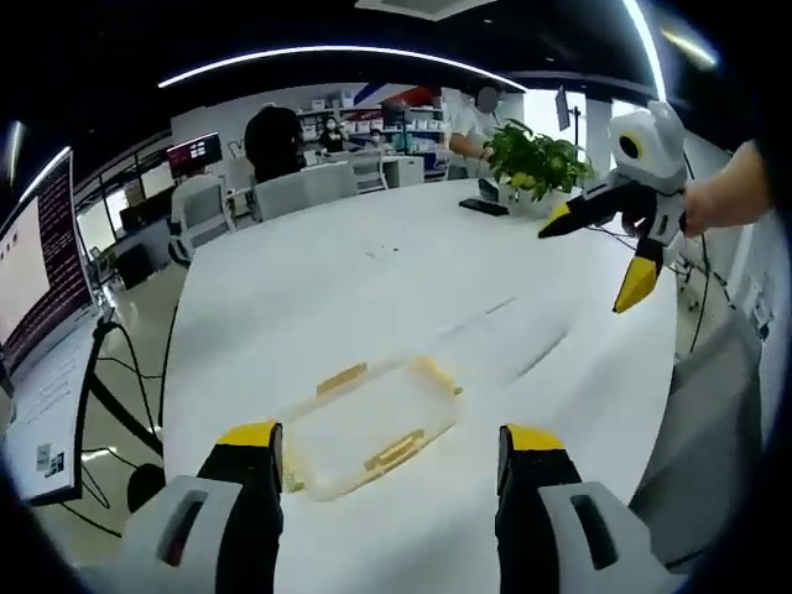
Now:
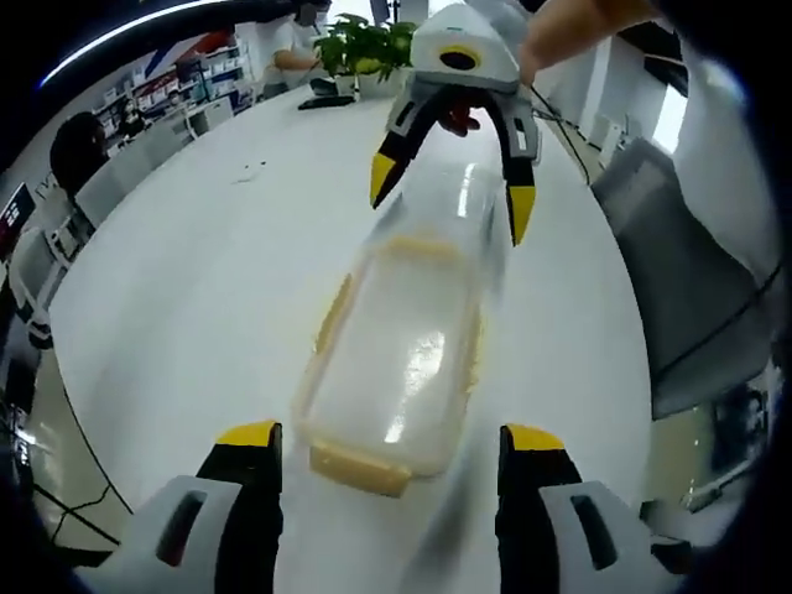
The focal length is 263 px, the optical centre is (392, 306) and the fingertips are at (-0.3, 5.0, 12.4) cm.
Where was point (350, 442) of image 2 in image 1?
[309, 467]
